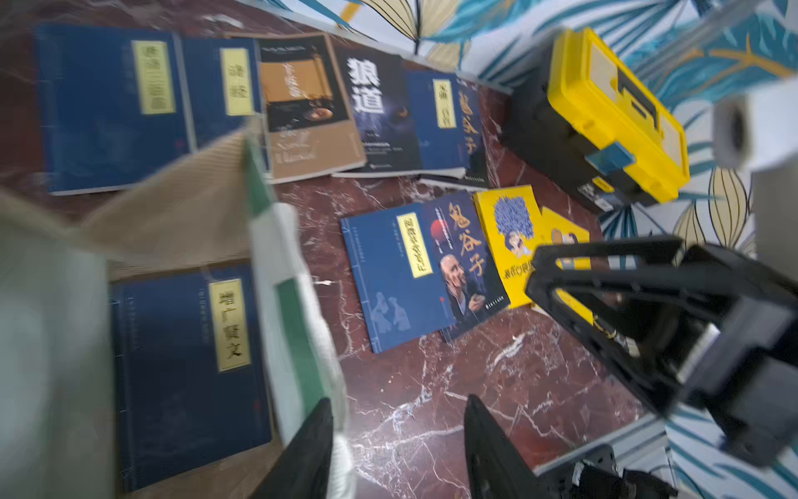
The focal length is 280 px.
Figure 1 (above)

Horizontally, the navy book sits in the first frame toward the left.
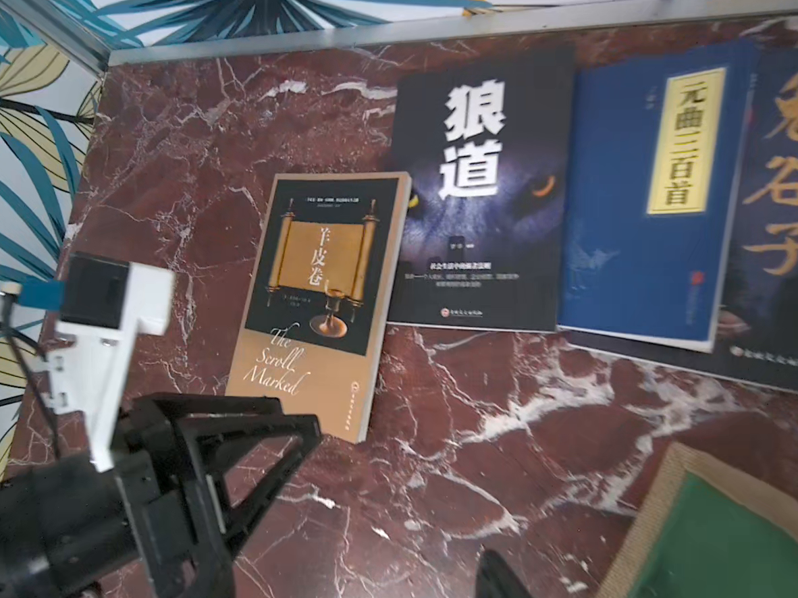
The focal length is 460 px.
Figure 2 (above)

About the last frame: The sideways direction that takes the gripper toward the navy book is right.
